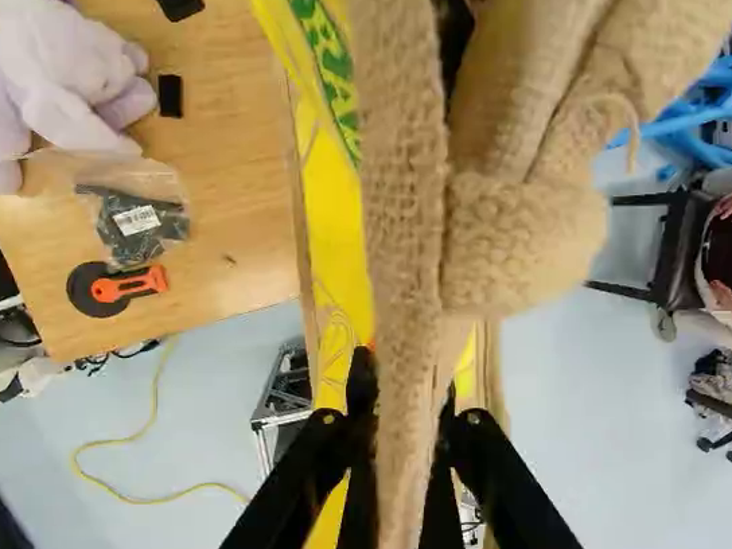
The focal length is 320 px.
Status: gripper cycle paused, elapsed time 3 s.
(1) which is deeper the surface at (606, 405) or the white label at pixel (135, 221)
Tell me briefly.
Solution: Looks like the surface at (606, 405).
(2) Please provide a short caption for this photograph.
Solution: Gripper holding tan fabric near a wooden table
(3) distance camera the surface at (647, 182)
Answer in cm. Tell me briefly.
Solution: About 139.8cm.
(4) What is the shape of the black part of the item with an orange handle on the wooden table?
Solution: The black part is round, like a disc.
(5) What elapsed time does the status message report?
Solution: The status message reports an elapsed time of 3 s.
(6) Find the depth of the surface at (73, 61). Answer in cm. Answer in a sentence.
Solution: It's 38.5cm away.
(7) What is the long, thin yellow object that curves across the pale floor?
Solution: It appears to be a cable or cord.
